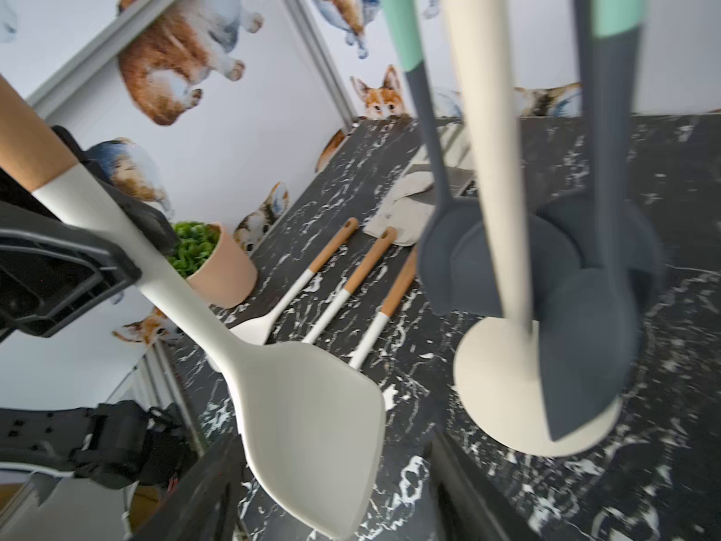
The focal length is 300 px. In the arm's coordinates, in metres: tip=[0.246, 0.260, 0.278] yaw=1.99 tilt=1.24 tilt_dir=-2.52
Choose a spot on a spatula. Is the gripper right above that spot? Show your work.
Spatula: pixel (308, 404)
Spot straight below the gripper: (484, 521)
Gap right in the image ≈ -0.052 m
Gap up in the image ≈ 0.038 m
Image right, in the arm's axes = (cos(yaw), sin(yaw)) = (cos(1.99), sin(1.99)) = (-0.407, 0.913)
Image up, in the arm's axes = (-sin(yaw), cos(yaw)) = (-0.913, -0.407)
Move = gap right * image right + gap up * image up = -0.052 * (-0.407, 0.913) + 0.038 * (-0.913, -0.407) = (-0.014, -0.063) m
Goal = tip + move = (0.246, 0.260) + (-0.014, -0.063) = (0.232, 0.197) m
Length of the move = sqrt((-0.014)^2 + (-0.063)^2) = 0.065 m
Lined up (within 0.02 m)? 0.065 >= 0.02, so no
